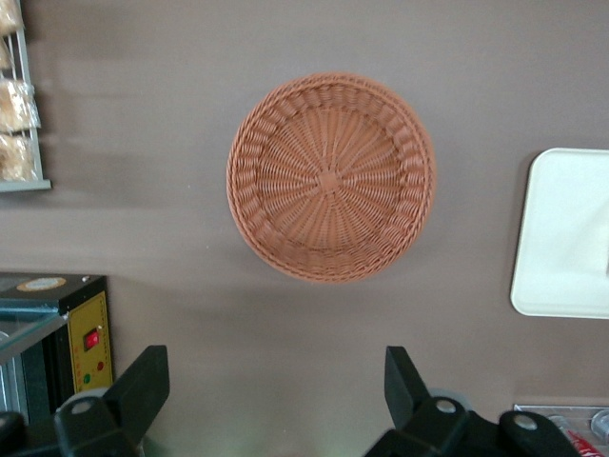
Is the separation between the basket at column 330, row 177 and the camera under 100 cm?
Yes

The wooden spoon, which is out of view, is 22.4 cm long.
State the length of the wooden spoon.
The wooden spoon is 22.4 cm long.

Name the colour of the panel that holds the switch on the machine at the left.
The panel is yellow.

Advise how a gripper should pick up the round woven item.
Pinch its rim gently.

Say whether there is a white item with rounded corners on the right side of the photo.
Yes, there is.

